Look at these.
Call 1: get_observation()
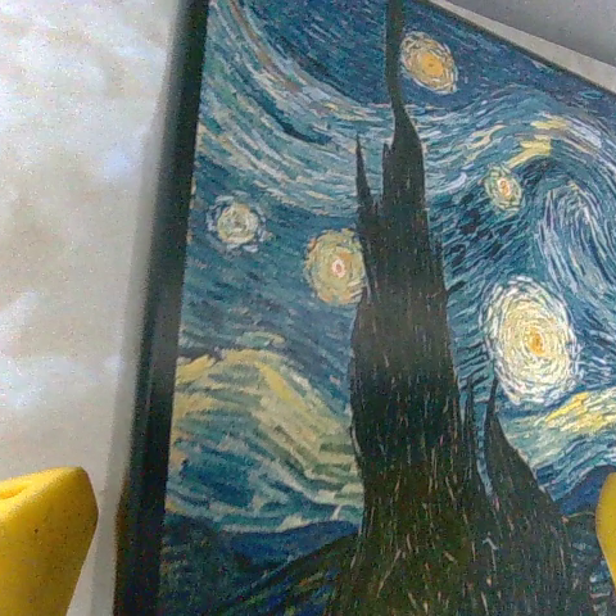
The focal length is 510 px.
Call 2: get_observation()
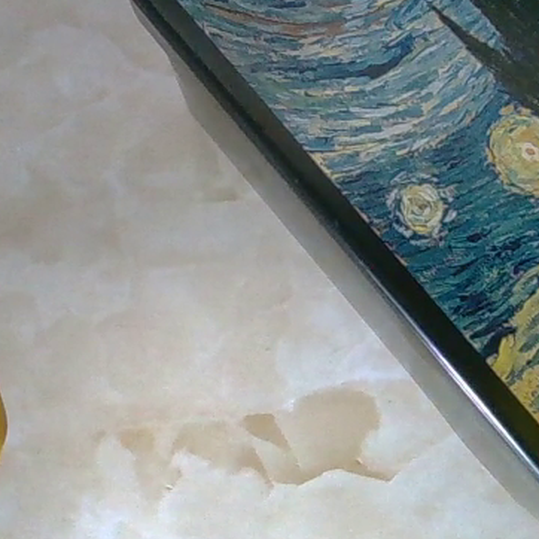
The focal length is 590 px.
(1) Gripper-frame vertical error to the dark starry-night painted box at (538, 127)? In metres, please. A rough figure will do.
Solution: 0.03 metres up.
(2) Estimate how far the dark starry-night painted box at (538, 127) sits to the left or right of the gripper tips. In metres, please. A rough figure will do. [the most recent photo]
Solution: 0.05 metres right.
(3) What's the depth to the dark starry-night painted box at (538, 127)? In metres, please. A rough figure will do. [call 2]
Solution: Approx. 0.11 metres.
